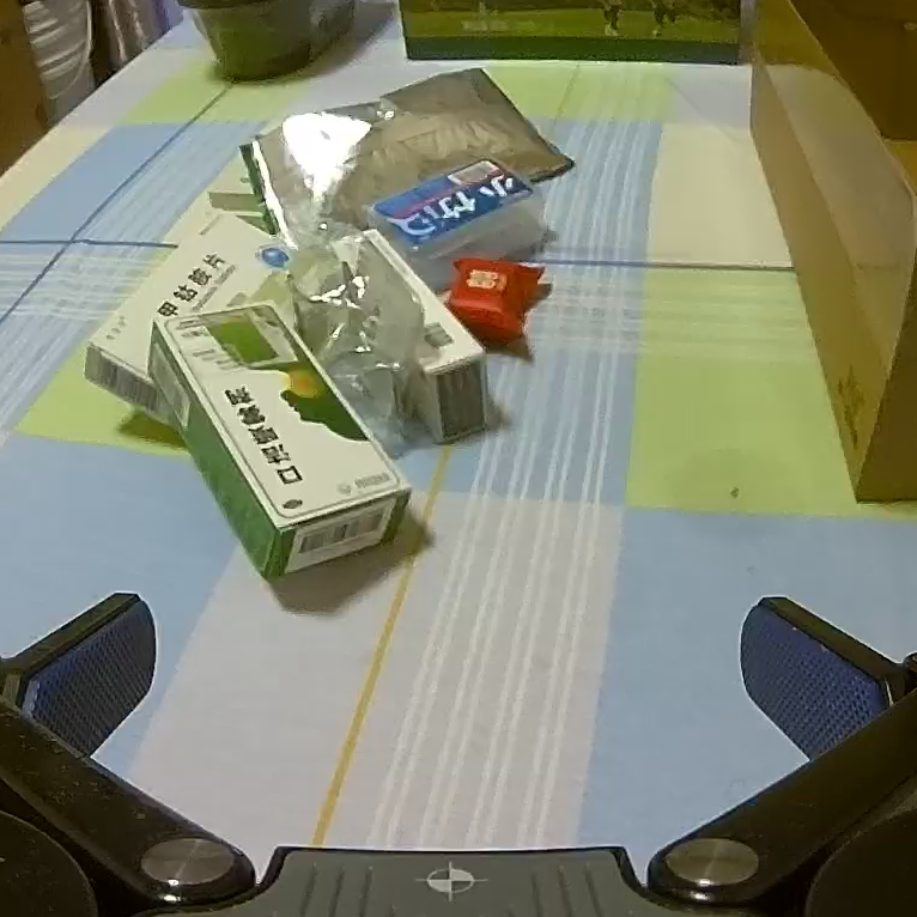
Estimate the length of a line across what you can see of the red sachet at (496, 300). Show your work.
Physical span ≈ 3.8 cm
Edges: (451, 290), (526, 308)
Span in the image = sqrt((526 - 451)^2 + (308 - 290)^2) = 77 px
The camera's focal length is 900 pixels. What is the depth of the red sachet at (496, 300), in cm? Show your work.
Distance = focal length * physical span / span in the image = 900 * 3.8 / 77 = 44.4 cm
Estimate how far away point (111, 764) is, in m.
0.269
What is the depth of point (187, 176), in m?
0.598
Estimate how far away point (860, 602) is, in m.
0.292
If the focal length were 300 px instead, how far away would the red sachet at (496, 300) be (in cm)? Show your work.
Distance = focal length * physical span / span in the image = 300 * 3.8 / 77 = 14.8 cm
